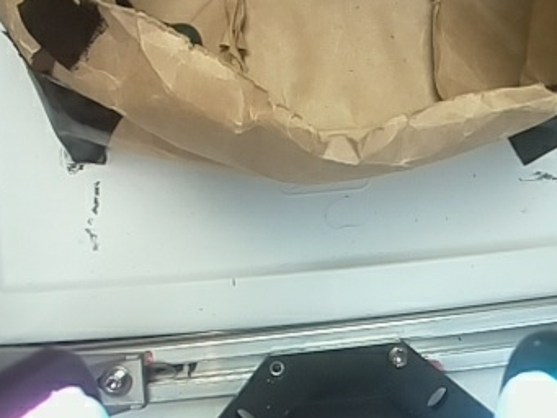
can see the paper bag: Yes.
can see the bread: No.
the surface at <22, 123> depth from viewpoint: 284 mm.
